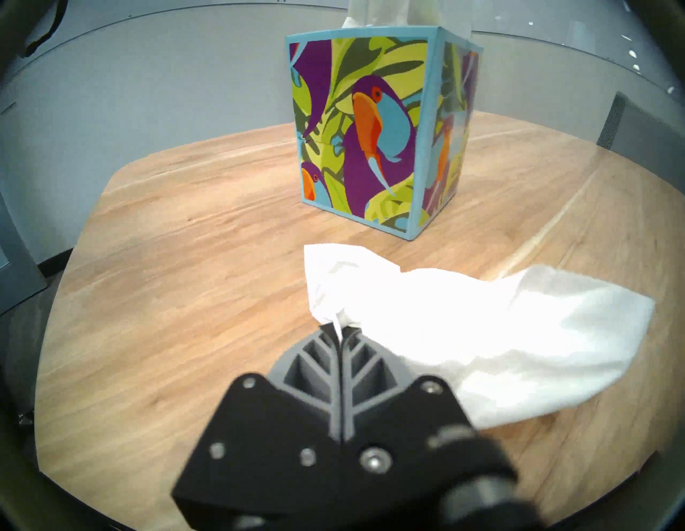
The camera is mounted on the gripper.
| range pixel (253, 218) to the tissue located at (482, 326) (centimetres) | 18.5 |
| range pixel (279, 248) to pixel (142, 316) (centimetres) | 9.5 |
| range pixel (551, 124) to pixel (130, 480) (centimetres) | 286.0 |
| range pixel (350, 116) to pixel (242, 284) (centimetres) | 12.7 |
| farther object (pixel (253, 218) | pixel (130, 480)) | pixel (253, 218) |
